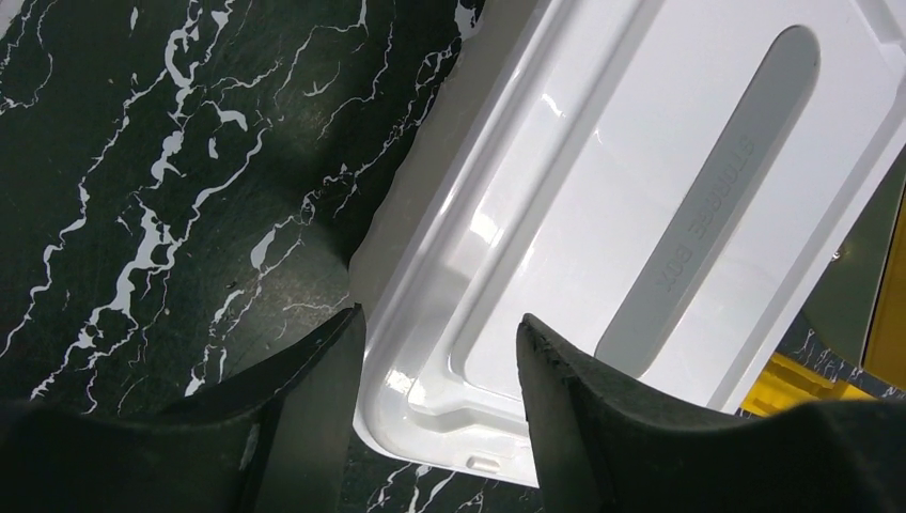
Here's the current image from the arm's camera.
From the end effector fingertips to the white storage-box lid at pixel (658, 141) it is 10.6 centimeters.
